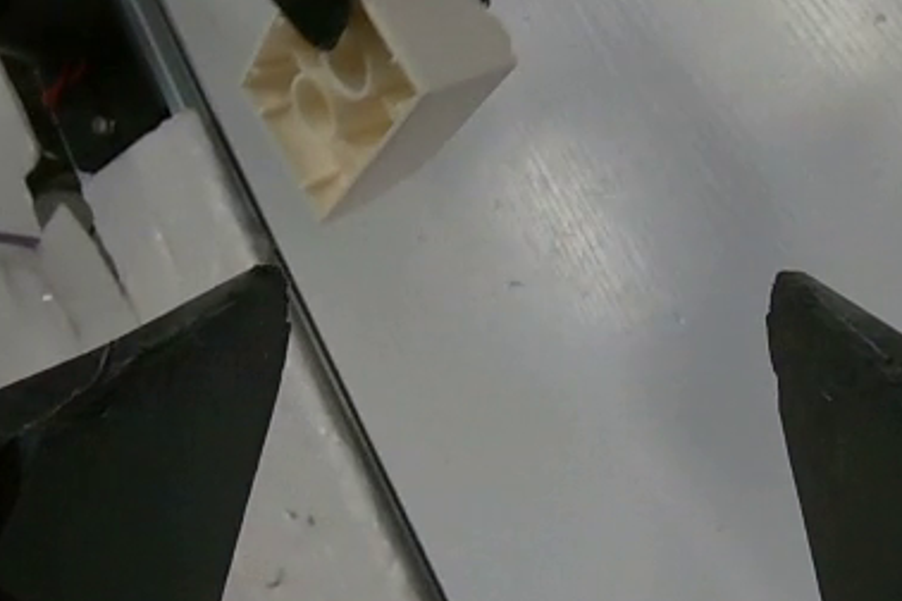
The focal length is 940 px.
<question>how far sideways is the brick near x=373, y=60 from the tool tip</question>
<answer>Left by 2.4 centimeters</answer>
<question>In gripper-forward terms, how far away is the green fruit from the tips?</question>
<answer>I can't see the green fruit here.</answer>
